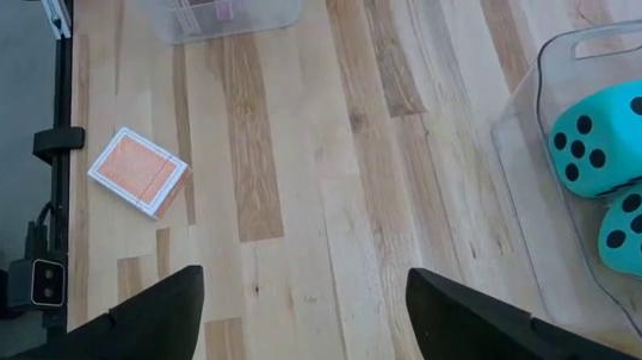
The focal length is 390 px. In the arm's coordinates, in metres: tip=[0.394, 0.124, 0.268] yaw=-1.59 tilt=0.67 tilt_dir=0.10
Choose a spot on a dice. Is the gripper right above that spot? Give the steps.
Dice: at (599, 138)
Going straight down, the gripper lands at: (308, 323)
Error right in the image ≈ 0.250 m
Error up in the image ≈ 0.148 m
Image right, in the arm's axes = (cos(yaw), sin(yaw)) = (cos(-1.59), sin(-1.59)) = (-0.019, -1.000)
Image up, in the arm's axes = (-sin(yaw), cos(yaw)) = (1.000, -0.019)
Move = error right × image right + error up × image up = 0.250 × (-0.019, -1.000) + 0.148 × (1.000, -0.019) = (0.143, -0.253) m
Target = tip + move = (0.394, 0.124) + (0.143, -0.253) = (0.537, -0.129) m
Distance to move = √(0.143² + (-0.253)²) = 0.291 m
Lined up (within 0.02 m)? 0.291 ≥ 0.02, so no
